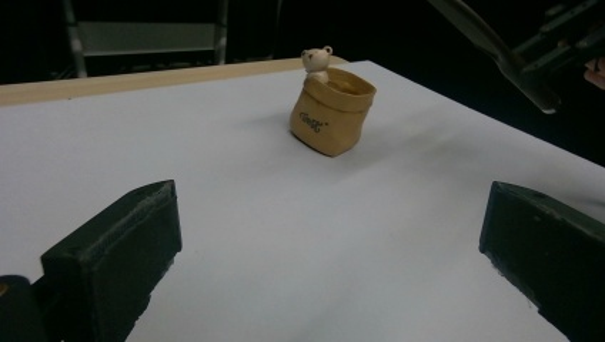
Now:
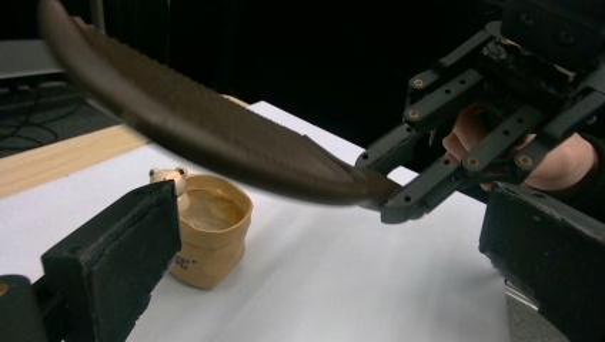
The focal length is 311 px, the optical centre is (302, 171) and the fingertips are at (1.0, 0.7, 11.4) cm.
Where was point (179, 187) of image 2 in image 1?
[322, 63]
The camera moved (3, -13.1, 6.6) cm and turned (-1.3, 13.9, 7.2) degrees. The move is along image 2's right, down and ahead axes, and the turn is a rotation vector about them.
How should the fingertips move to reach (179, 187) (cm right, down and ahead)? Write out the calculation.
Same point in image 1: (322, 63)
Lens distortion: small
With the camera's turn undone = (322, 63) rotated by (1.3, -13.9, -7.2) degrees = (231, 56)
Parallax in y = 56 - 187 = -131 px
Pixels from centre = 56 - 171 = -115 px
Depth = (focal length · move down - pixels from centre · move ahead) / parallax = (311 · (-13.1) - (-115) · 6.6) / (-131) = (-4074.1 - (-759)) / (-131) = -3315.1 / (-131) = 25.3 cm
Right of the camera = (x - centre x) · depth / focal length = (179 - 302) · 25.3 / 311 = -10.0 cm
Down from the camera = (y - centre y) · depth / focal length = (187 - 171) · 25.3 / 311 = 1.3 cm
From the fingertips = (right, down, depth) - fingertips = (-10.0, 1.3, 25.3) - (1.0, 0.7, 11.4) = (-11.0, 0.6, 13.9) cm
If I closed now, would that point be between the fingertips? no
